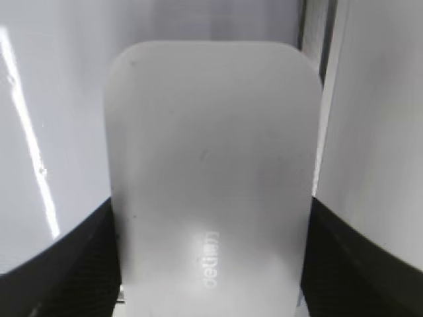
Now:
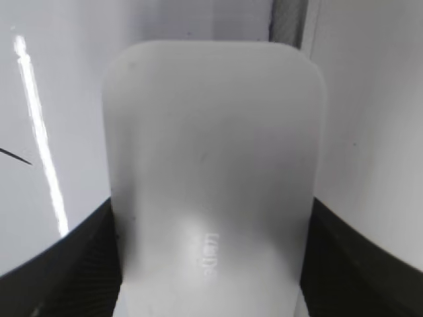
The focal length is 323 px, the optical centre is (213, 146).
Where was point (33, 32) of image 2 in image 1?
out of view
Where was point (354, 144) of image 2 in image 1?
out of view
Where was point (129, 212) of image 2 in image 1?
moved
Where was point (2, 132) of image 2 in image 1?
out of view
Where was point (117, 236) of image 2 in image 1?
on the gripper
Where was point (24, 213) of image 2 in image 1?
[0, 10]
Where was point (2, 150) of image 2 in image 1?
out of view
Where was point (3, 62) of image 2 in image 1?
out of view
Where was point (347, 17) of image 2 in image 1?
out of view
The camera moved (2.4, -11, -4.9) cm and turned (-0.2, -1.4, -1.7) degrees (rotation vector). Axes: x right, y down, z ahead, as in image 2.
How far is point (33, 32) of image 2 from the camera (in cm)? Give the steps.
Match in image 1: out of view, so can't triangulate
Depth by eye ~ 15.7 cm
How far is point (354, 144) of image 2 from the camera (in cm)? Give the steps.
Match in image 1: out of view, so can't triangulate
Depth by eye ~ 17.3 cm
